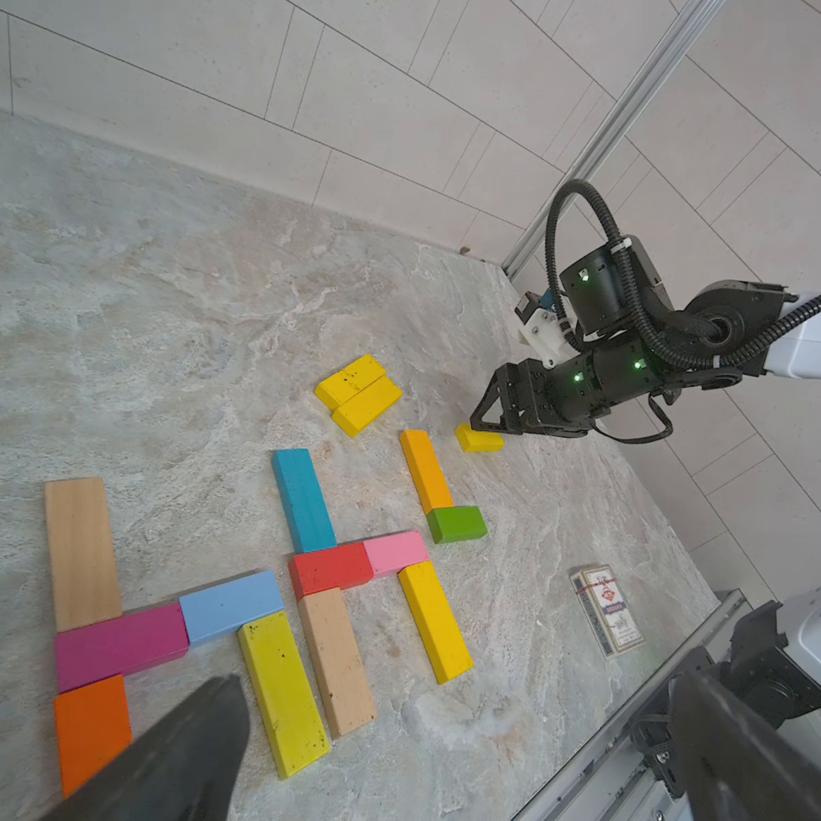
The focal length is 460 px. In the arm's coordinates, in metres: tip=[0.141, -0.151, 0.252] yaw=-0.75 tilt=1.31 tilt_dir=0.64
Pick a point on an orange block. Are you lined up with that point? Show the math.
Orange block: pixel (91, 726)
Spot straight below the gripper: below the image
Offset right in the image ~ -0.069 m
Offset up in the image ~ 0.034 m
Image right, in the arm's axes = (cos(yaw), sin(yaw)) = (cos(-0.75), sin(-0.75)) = (0.732, -0.682)
Image up, in the arm's axes = (-sin(yaw), cos(yaw)) = (0.682, 0.732)
Move = offset right * image right + offset up * image up = -0.069 * (0.732, -0.682) + 0.034 * (0.682, 0.732) = (-0.027, 0.072) m
New position = tip + move = (0.141, -0.151) + (-0.027, 0.072) = (0.114, -0.079) m
Distance to move = sqrt((-0.027)**2 + 0.072**2) = 0.077 m
Lined up (within 0.02 m)? 0.077 >= 0.02, so no
